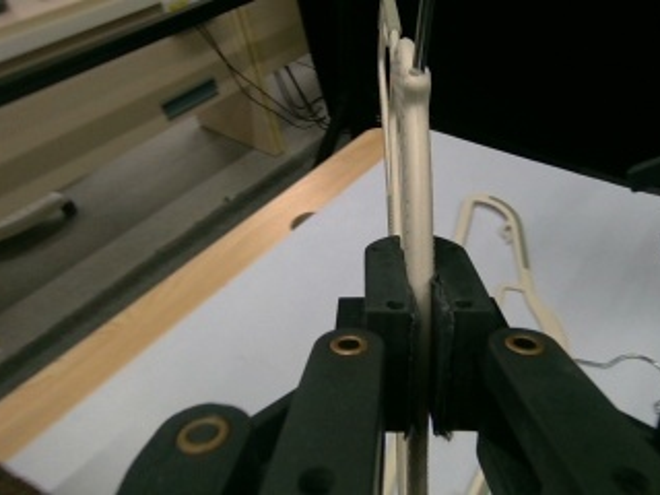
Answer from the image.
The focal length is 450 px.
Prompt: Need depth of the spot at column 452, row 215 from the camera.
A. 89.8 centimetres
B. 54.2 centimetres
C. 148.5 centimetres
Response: B

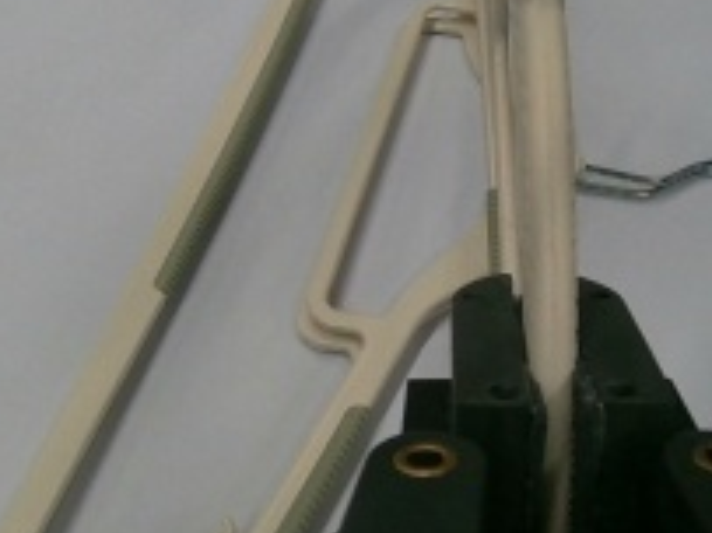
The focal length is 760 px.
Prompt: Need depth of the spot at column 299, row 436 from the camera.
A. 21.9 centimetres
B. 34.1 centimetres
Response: A

